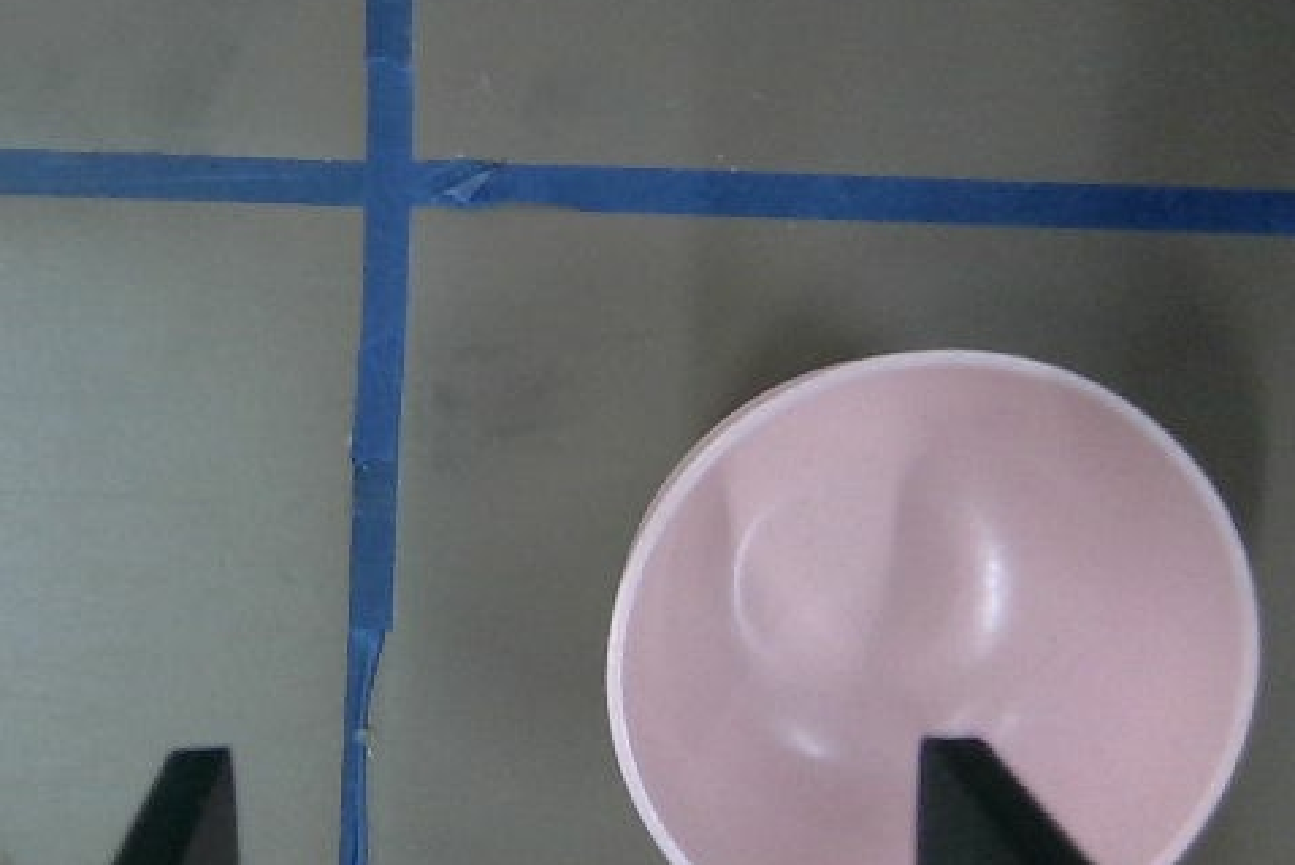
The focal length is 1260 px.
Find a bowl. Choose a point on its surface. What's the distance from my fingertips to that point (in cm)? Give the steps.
Where the fingertips would meet: pixel (570, 785), depth ≈ 16.0 cm
Bowl: pixel (933, 657), depth ≈ 28.4 cm
Ahead = object depth − fingertip depth = 28.4 − 16.0 = 12.4 cm
Right of the fingertips ≈ 9.1 cm
Down from the fingertips ≈ 1.6 cm
Total distance = √(ahead² + right² + down²) = √(12.4² + 9.1² + 1.6²) = 15.5 cm
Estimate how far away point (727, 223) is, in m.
0.28
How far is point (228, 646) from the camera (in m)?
0.29
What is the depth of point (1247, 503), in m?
0.29
